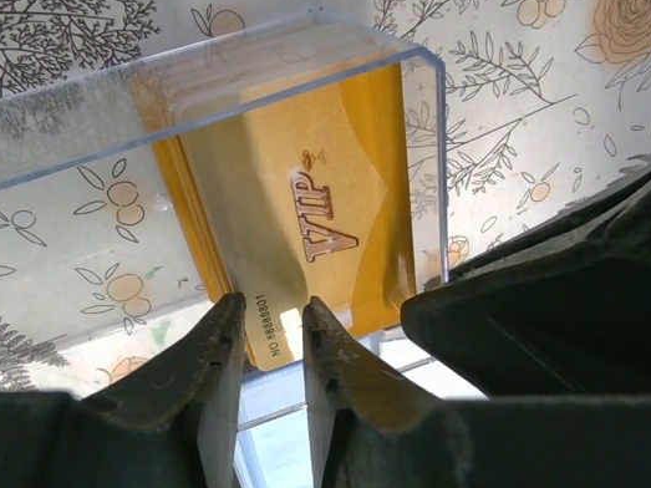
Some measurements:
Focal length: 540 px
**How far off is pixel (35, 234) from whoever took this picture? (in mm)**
Approximately 164 mm.

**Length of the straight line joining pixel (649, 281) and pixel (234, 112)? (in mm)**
Approximately 88 mm.

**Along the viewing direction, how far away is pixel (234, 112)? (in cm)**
Approximately 12.1 cm.

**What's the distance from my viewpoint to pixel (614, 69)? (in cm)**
Approximately 21.5 cm.

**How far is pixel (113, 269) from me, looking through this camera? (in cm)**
Approximately 18.0 cm.

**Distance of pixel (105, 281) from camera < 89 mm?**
No.

